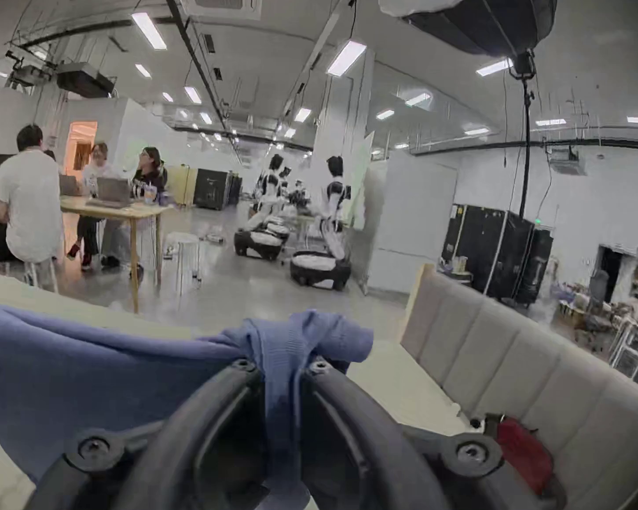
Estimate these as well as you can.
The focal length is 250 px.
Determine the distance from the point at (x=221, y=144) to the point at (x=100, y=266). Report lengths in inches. 238.2 in
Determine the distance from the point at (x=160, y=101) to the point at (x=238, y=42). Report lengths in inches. 127.9 in
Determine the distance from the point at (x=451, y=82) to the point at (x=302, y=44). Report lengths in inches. 156.8 in
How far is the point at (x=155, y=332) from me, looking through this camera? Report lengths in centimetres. 70.9 cm
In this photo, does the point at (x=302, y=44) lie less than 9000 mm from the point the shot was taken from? yes
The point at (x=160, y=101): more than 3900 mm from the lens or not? yes
